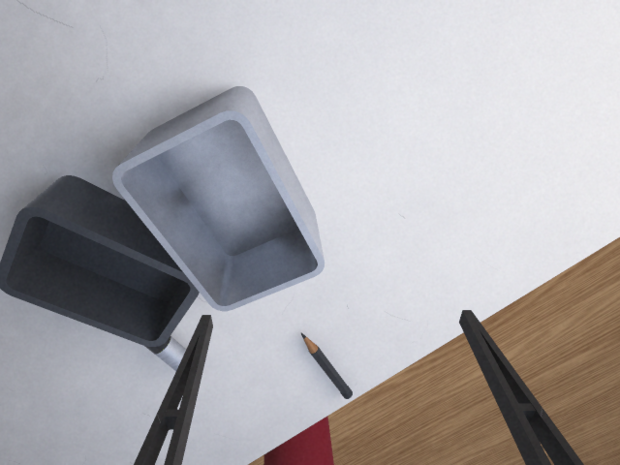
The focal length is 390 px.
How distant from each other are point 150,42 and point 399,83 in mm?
142

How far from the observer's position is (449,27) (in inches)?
8.48

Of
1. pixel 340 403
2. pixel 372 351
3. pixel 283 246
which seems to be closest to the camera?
pixel 283 246

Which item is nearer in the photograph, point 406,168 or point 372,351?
point 406,168

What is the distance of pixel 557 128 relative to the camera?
0.825ft

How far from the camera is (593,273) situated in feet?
3.85

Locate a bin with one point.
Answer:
(224, 201)

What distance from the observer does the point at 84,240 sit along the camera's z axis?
0.26m

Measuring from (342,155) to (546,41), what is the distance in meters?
0.13

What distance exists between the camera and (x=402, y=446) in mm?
1592

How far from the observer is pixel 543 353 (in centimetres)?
134.9

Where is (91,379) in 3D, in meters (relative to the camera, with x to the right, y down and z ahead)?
(-0.196, 0.132, 0.340)

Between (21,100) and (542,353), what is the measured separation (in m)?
1.56

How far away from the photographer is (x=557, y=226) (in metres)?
0.29

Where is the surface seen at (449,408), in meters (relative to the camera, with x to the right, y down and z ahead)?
(0.528, 0.665, 1.478)

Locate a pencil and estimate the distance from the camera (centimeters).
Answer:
(327, 368), 34.2 centimeters

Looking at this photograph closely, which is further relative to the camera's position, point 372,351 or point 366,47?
point 372,351

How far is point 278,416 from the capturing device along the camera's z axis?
0.39 m

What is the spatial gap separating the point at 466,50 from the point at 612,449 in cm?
219.6

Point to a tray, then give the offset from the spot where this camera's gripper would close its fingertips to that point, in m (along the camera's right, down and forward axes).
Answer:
[92,267], offset (-0.165, 0.001, 0.166)
